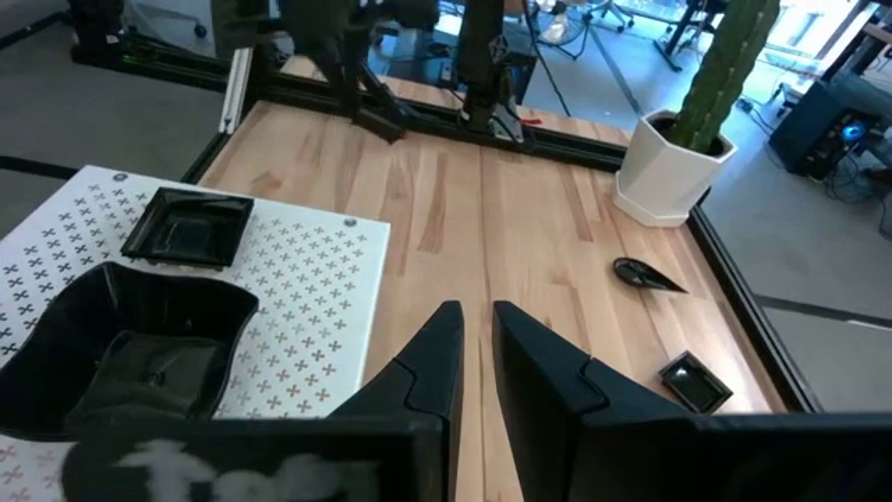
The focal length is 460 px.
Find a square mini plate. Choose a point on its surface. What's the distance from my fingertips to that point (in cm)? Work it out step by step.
Where the fingertips would meet: at (488, 324), depth: about 10.9 cm
Square mini plate: at (187, 232), depth: about 29.4 cm
Ahead = object depth - fingertip depth = 29.4 - 10.9 = 18.5 cm
Right of the fingertips: about -17.9 cm
Down from the fingertips: about -2.8 cm
Total distance = sqrt(ahead^2 + right^2 + down^2) = sqrt(18.5^2 + (-17.9)^2 + (-2.8)^2) = 25.9 cm
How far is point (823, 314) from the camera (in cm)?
207.4
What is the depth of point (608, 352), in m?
0.514
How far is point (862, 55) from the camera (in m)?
3.357
